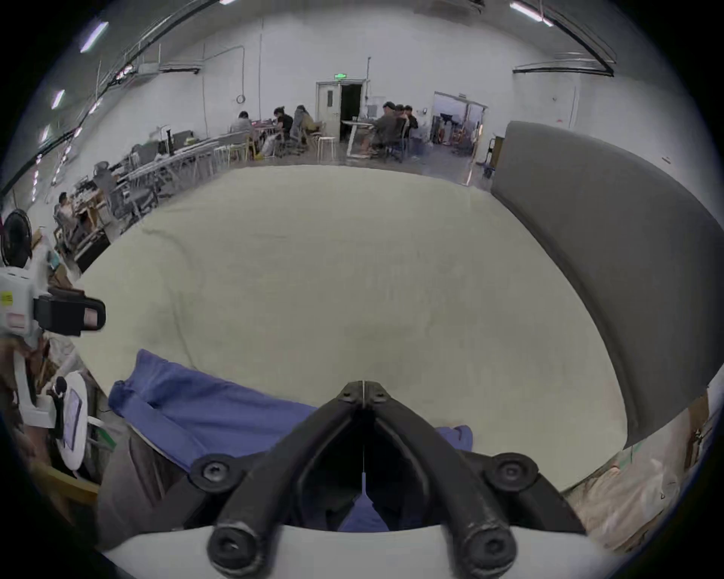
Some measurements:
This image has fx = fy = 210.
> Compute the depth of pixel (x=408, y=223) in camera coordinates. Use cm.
65.3 cm
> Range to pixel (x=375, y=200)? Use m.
0.780 m
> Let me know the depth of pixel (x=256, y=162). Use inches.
145.8 in
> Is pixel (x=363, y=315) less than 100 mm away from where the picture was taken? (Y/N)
N
